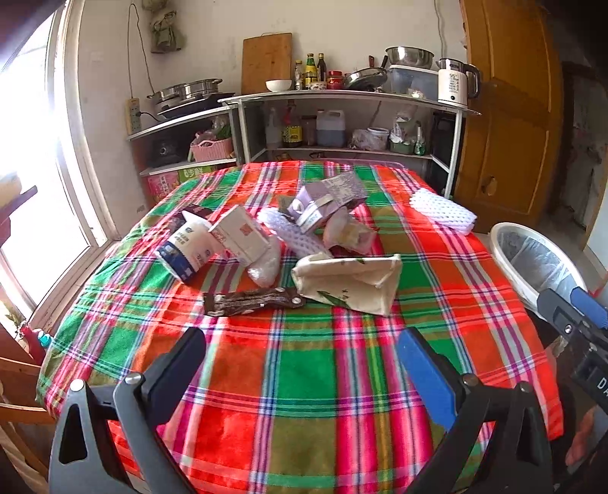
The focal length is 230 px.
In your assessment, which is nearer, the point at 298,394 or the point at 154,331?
the point at 298,394

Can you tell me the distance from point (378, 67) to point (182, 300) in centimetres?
115.2

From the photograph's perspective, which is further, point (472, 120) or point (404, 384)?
point (472, 120)

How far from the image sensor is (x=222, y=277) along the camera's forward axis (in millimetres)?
243

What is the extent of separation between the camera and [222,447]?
0.366 ft

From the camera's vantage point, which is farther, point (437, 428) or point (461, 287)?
point (461, 287)

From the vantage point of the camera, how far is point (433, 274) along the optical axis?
22.8cm

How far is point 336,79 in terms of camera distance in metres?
0.976

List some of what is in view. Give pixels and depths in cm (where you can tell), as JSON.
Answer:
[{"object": "cream paper bag", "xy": [352, 282], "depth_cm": 20.5}, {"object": "bin", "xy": [532, 258]}, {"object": "white box", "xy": [243, 238], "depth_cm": 20.8}, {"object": "white foam net", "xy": [442, 210]}, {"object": "lilac carton", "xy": [326, 201], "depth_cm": 21.0}, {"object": "blue-and-white carton", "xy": [189, 249], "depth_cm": 22.2}]

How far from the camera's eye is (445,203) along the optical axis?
0.963ft

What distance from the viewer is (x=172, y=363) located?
75mm

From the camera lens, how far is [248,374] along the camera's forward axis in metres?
0.158

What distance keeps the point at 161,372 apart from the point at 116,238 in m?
1.427

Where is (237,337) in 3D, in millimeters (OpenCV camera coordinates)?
(-53, 63, 183)

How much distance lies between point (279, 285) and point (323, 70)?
1330mm

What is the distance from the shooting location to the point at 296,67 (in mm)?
994

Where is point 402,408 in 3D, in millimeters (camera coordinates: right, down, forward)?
(71, 102, 128)

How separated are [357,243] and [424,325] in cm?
10.4
